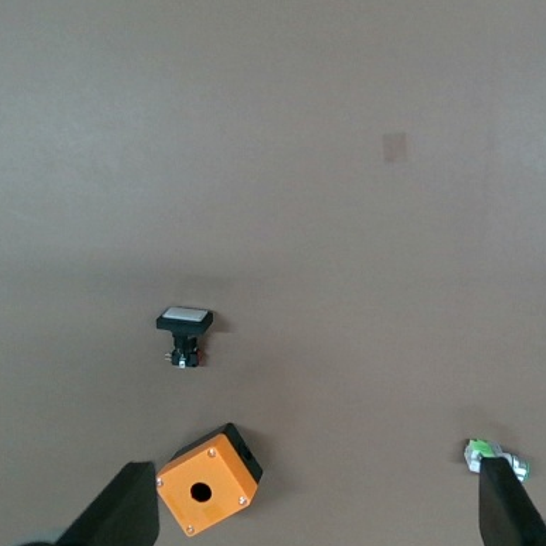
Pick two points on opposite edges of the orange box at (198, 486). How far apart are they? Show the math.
Real span ≈ 9.6 cm
Endpoints: (168, 506), (251, 454)
Span in pixels = √((251 - 168)² + (506 - 454)²) = 98 px
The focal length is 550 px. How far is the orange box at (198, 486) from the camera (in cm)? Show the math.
Depth = focal length · real span / span in pixels = 550 · 9.6 / 98 = 53.9 cm
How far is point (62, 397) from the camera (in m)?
0.610
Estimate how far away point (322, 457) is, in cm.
60.5
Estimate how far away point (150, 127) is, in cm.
56.7
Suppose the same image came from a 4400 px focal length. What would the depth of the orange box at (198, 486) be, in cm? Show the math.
Depth = focal length · real span / span in pixels = 4400 · 9.6 / 98 = 431.0 cm
